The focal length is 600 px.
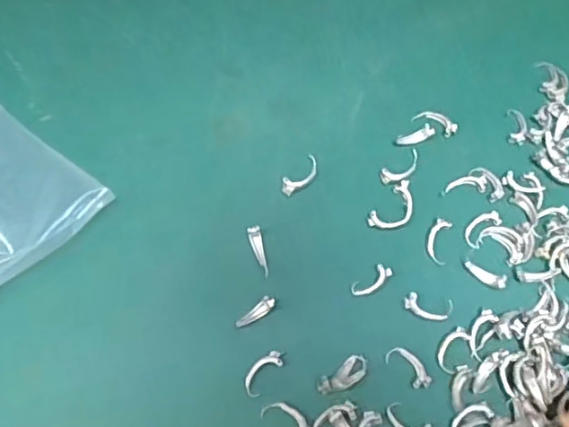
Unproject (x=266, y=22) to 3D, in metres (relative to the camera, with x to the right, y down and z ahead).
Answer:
(-0.011, -0.112, 0.351)

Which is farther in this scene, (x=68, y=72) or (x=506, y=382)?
(x=68, y=72)

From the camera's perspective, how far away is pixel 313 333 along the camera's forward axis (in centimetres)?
27.5

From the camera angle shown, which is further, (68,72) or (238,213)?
(68,72)

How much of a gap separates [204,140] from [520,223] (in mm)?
167

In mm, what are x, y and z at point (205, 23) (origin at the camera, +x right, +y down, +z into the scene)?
(-47, -111, 351)

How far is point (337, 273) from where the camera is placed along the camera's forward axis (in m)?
0.286

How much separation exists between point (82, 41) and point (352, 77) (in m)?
0.157

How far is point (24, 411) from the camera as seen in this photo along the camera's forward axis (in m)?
0.267

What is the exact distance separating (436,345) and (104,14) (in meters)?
0.262

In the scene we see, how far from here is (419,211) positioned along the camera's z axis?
0.978 feet

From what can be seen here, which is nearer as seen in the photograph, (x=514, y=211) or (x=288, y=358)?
(x=288, y=358)

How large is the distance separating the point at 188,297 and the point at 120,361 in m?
0.042

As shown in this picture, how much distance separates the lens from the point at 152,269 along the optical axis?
28.8 cm

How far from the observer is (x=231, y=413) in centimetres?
26.3

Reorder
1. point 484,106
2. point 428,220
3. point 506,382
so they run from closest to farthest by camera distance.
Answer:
1. point 506,382
2. point 428,220
3. point 484,106

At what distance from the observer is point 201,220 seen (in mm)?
297

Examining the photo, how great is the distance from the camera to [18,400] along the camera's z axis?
0.881 ft

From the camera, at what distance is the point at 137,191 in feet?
1.003

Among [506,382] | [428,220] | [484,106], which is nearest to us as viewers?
[506,382]

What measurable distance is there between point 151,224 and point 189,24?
0.128 m

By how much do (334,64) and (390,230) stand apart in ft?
0.352

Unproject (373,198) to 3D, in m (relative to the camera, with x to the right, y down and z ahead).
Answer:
(0.045, -0.007, 0.300)
